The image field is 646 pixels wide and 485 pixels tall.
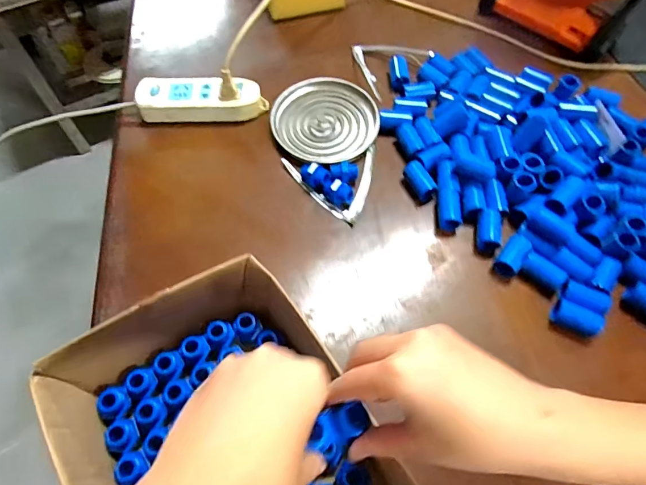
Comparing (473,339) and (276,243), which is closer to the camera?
(473,339)

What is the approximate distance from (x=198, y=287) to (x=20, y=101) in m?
1.647

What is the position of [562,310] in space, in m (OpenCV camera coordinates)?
(0.259, 0.074, 0.465)

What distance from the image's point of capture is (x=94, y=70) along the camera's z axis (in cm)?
133.3

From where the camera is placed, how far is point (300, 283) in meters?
0.484

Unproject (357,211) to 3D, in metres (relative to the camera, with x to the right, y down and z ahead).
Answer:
(0.042, -0.039, 0.535)

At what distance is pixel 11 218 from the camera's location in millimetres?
1206

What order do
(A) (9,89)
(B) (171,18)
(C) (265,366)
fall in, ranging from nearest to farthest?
(C) (265,366), (B) (171,18), (A) (9,89)

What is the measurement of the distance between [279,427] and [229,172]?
0.425 meters

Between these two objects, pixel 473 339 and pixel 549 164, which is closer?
pixel 473 339

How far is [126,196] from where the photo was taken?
53.4 centimetres

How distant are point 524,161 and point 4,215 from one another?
131.4 centimetres

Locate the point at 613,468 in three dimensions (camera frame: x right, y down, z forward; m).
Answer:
(0.135, 0.105, 0.200)

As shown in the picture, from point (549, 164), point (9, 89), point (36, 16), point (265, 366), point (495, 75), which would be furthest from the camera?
point (9, 89)

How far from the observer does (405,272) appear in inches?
19.80

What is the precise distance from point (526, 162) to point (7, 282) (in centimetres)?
133.8

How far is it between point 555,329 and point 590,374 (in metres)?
0.056

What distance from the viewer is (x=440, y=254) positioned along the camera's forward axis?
1.678 feet

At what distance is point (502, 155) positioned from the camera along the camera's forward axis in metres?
0.537

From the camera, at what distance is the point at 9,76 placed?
1545 millimetres

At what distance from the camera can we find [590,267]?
48.6 centimetres

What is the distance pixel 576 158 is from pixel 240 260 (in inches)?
16.66
